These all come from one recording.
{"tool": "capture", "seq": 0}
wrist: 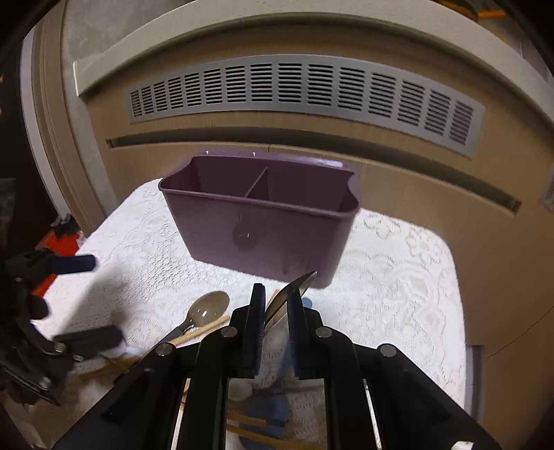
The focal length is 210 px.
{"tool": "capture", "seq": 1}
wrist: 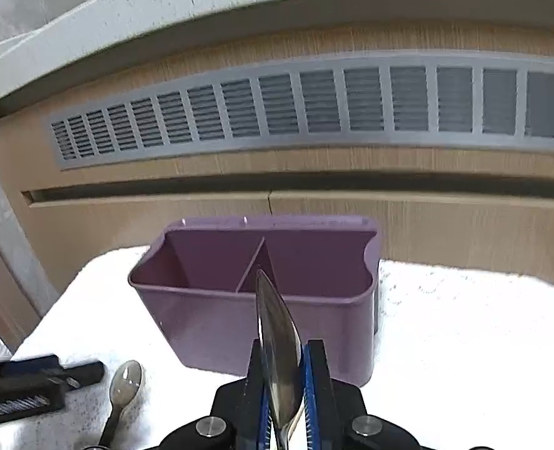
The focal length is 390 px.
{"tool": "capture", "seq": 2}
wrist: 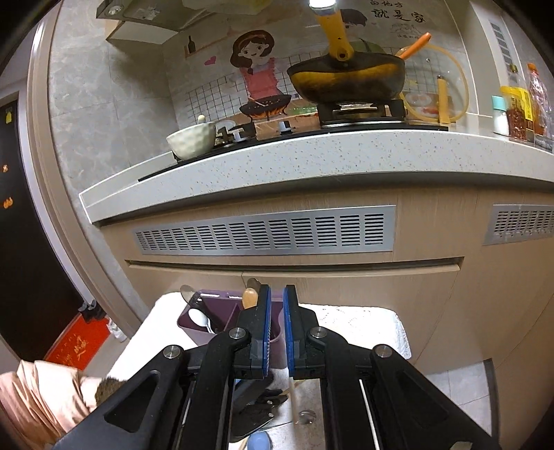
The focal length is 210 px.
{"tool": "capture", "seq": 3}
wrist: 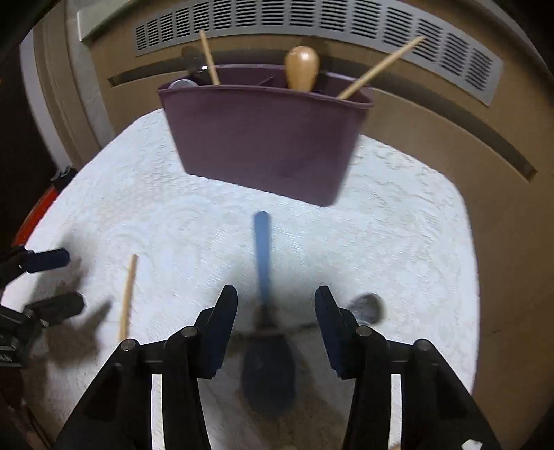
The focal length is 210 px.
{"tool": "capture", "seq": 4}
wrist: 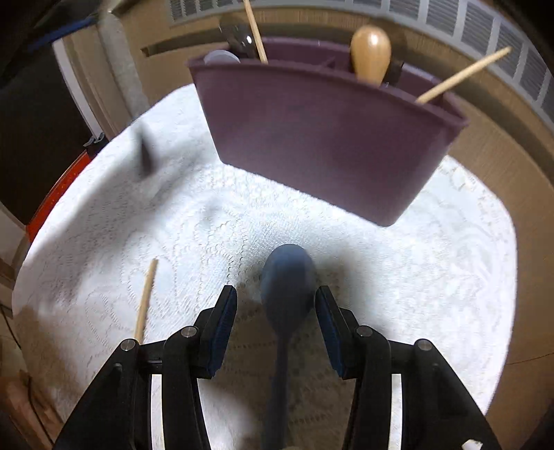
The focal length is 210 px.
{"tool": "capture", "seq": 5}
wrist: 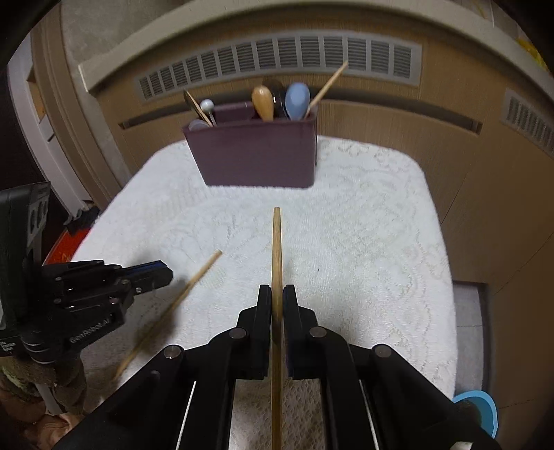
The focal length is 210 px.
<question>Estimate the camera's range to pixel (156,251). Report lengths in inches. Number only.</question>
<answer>10.0</answer>
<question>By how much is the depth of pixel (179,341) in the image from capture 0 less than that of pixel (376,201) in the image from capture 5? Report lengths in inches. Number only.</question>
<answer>3.5</answer>
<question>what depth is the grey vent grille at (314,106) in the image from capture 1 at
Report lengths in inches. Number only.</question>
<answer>12.5</answer>
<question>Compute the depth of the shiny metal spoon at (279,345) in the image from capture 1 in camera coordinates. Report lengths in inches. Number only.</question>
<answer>4.3</answer>
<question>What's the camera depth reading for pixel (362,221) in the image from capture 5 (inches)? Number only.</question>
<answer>9.6</answer>
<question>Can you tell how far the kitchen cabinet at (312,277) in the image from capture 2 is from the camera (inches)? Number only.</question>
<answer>15.0</answer>
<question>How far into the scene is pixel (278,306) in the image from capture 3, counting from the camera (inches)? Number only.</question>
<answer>5.5</answer>
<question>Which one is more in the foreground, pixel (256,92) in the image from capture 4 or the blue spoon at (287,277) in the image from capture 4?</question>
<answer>pixel (256,92) in the image from capture 4</answer>
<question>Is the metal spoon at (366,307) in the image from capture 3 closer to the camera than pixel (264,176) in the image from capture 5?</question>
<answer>yes</answer>
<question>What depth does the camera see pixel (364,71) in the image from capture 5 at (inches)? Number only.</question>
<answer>9.6</answer>
